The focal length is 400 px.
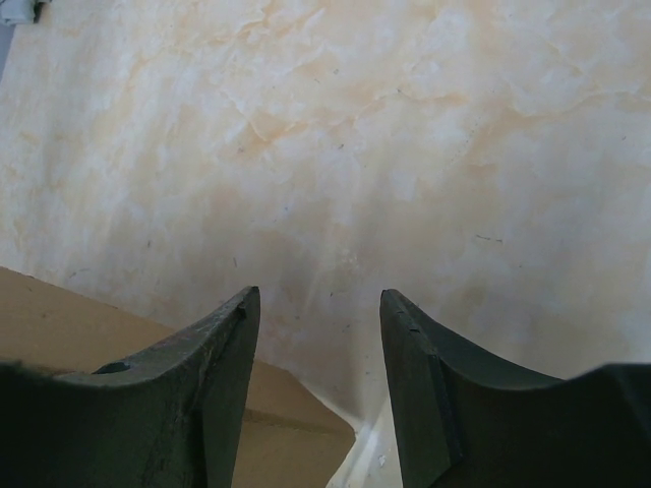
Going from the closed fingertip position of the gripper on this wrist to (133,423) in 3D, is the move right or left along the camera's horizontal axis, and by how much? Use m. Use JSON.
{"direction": "left", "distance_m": 0.023}

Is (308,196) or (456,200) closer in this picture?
(456,200)

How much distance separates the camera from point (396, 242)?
0.719 ft

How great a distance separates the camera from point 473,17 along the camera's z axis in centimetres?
21.0

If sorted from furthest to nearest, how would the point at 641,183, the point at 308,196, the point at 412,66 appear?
the point at 308,196, the point at 412,66, the point at 641,183

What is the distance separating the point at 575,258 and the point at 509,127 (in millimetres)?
70

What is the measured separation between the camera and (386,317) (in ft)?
0.454

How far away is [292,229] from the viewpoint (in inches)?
10.20

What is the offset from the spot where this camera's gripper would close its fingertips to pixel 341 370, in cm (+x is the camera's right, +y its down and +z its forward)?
(1.3, 5.1, 7.9)

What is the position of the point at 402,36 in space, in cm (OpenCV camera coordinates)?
(4.5, -12.4, 23.2)

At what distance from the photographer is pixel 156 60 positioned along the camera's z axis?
0.371 metres

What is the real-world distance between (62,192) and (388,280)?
40.4cm

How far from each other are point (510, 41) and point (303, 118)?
128 millimetres

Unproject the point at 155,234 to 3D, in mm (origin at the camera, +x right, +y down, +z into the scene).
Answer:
(-145, -11, 339)

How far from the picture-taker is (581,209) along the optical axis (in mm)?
174

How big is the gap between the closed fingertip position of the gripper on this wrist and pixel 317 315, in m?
0.095

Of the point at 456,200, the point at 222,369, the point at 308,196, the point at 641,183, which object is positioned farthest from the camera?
the point at 308,196

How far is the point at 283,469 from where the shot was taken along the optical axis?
16.8cm

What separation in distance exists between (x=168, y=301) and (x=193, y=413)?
26.3 cm

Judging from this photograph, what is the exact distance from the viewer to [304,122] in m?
0.264

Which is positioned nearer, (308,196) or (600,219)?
(600,219)

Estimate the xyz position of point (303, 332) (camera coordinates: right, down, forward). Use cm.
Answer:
(-1.3, 5.3, 24.5)

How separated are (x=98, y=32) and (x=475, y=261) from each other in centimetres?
48.0

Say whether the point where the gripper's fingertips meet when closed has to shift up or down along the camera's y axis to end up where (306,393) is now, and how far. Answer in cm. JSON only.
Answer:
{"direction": "down", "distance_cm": 6.2}

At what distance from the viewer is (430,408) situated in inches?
3.26

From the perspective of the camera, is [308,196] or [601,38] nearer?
[601,38]

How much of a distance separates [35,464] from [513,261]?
189 millimetres
